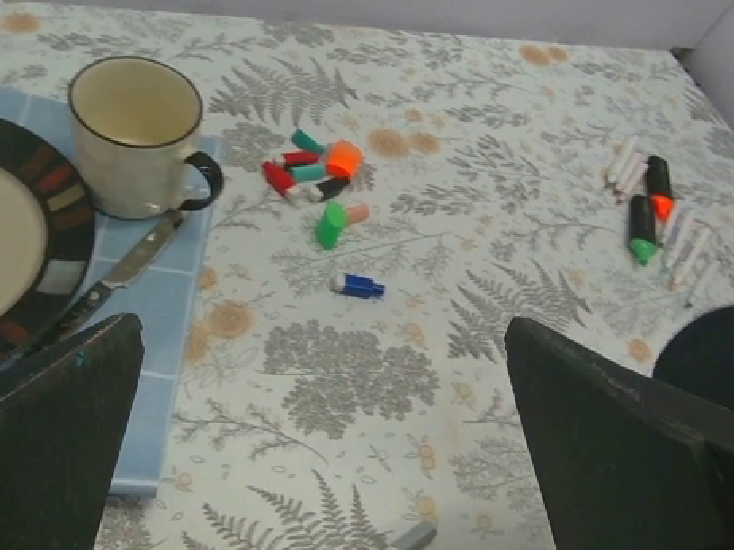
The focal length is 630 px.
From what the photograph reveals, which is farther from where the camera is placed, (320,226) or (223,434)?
(320,226)

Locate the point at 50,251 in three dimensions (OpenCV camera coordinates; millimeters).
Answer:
(-213, -15, 405)

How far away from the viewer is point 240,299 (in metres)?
0.455

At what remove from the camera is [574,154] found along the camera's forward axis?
26.83 inches

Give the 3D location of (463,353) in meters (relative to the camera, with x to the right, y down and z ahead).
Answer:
(0.074, 0.061, 0.492)

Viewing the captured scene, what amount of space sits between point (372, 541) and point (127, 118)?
32.8 centimetres

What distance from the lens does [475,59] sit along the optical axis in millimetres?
727

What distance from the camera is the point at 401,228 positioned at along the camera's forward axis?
544 millimetres

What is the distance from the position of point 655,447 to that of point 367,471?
0.349 metres

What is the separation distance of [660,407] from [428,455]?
0.360m

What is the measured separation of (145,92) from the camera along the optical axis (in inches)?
17.06

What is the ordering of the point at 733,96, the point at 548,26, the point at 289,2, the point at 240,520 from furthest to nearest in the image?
the point at 733,96, the point at 548,26, the point at 289,2, the point at 240,520

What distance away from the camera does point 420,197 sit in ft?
1.877

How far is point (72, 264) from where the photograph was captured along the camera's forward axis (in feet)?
1.309

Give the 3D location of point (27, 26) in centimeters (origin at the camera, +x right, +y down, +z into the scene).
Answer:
(-30.7, -22.5, 53.7)

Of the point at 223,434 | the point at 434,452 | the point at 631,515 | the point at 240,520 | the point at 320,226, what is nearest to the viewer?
the point at 631,515

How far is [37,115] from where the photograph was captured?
46.9 centimetres

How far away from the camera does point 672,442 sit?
0.081m

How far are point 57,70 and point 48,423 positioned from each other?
0.514 metres

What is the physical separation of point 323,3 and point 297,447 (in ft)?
1.594

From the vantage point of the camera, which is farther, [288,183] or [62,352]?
[288,183]

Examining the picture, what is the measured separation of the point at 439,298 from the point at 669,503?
433 mm

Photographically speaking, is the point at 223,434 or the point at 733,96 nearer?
the point at 223,434
